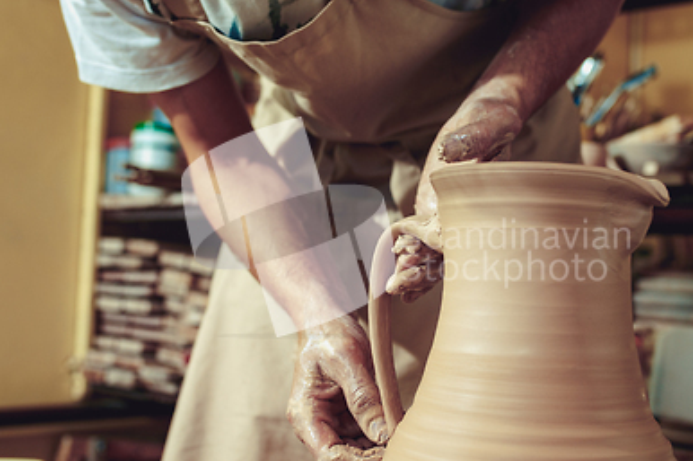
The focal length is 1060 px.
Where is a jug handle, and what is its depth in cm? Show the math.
Location: (385, 330)
Edge pixels: (383, 232), (390, 436)
Size in the image = √((390 − 383)² + (436 − 232)²) = 204 px
Actual size ≈ 15.7 cm
Depth = focal length × actual size ÷ size in the image = 1060 × 15.7 ÷ 204 = 81.6 cm
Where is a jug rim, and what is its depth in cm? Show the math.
Location: (561, 169)
Edge pixels: (435, 171), (666, 189)
Size in the image = √((666 − 435)² + (189 − 171)²) = 232 px
Actual size ≈ 16.6 cm
Depth = focal length × actual size ÷ size in the image = 1060 × 16.6 ÷ 232 = 75.8 cm
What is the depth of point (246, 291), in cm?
114.3
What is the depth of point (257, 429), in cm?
111.5
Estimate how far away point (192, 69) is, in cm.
105.0
